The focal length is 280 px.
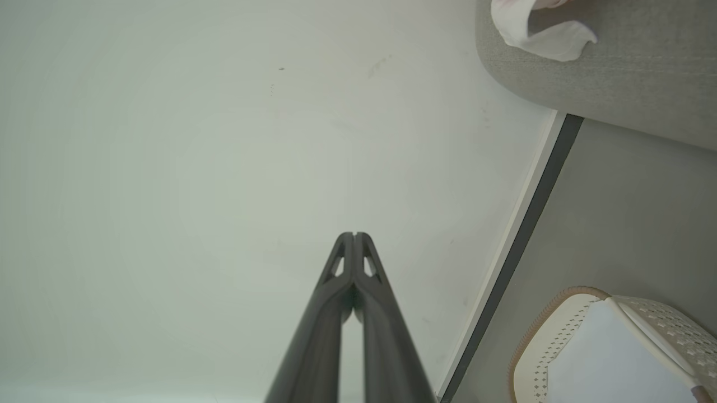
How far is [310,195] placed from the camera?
57.9 cm

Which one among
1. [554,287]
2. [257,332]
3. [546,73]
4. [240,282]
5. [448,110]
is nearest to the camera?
[546,73]

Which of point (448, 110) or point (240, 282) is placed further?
point (240, 282)

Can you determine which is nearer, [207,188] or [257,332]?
[207,188]

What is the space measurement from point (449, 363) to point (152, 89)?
3.502ft

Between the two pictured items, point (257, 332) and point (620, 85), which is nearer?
point (620, 85)

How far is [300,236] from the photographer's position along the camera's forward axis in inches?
24.69

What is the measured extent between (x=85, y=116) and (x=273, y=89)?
345 millimetres

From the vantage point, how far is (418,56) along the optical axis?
0.467 meters

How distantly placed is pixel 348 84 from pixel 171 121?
328 millimetres

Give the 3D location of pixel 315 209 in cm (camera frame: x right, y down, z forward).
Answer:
(-9.2, -3.1, 59.6)

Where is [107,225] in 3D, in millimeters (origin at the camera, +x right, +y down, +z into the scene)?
(-542, 6, 573)

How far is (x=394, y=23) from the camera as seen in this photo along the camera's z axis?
441 mm

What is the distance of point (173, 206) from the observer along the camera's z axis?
568mm

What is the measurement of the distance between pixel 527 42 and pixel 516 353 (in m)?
0.512

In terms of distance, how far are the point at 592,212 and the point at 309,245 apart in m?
0.589

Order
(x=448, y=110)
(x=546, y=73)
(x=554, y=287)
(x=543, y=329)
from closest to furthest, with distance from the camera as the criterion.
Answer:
(x=546, y=73) → (x=543, y=329) → (x=448, y=110) → (x=554, y=287)

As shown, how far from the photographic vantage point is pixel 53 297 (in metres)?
0.650

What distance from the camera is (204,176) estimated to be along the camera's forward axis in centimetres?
54.3

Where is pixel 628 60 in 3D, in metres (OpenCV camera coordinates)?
(0.172, -0.103, 0.161)

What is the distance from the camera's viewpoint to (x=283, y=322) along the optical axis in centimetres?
75.9

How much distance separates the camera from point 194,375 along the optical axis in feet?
2.761

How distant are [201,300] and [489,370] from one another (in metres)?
0.835
